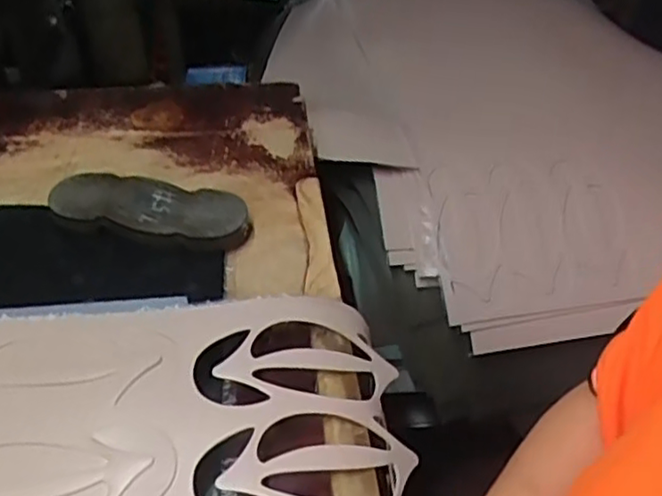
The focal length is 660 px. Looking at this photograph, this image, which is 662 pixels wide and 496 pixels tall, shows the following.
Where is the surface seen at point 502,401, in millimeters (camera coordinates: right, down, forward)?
(231, 207, 881)

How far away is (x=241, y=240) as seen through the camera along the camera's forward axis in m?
0.65

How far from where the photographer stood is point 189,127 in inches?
31.09

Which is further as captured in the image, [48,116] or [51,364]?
[48,116]

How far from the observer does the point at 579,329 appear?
751mm

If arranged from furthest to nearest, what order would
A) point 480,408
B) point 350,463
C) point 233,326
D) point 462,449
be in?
point 462,449, point 480,408, point 233,326, point 350,463

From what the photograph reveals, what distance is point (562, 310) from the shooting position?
74.9 centimetres

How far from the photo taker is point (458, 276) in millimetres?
769

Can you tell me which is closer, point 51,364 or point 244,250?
point 51,364

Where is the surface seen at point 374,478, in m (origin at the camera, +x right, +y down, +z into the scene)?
(0.031, 0.165, 0.470)

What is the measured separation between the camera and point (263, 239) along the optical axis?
0.68 m

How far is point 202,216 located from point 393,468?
0.999 feet

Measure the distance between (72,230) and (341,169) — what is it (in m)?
0.32

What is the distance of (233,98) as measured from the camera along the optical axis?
0.89 m

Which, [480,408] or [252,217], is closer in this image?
[252,217]

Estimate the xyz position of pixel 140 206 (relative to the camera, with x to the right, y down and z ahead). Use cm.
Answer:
(-19.0, -4.1, 65.4)

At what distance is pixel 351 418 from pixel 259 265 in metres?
0.21

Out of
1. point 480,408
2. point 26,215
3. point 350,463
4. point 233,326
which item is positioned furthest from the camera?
point 480,408

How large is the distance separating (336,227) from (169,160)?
0.741ft

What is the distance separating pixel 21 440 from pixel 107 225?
0.23 metres

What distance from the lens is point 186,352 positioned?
1.745 feet

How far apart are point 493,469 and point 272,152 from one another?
627 mm

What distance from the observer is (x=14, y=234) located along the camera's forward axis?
65.1 centimetres
